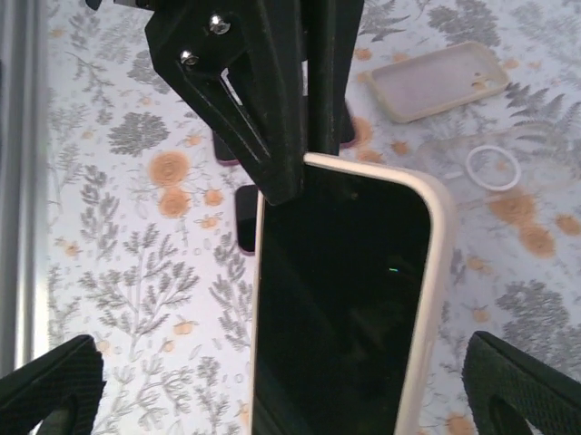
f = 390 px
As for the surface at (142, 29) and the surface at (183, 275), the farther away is the surface at (142, 29).
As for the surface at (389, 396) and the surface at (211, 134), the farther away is the surface at (211, 134).
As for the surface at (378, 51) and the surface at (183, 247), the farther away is the surface at (378, 51).
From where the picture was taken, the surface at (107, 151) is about 40cm away.
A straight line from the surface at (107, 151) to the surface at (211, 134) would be 11cm long.
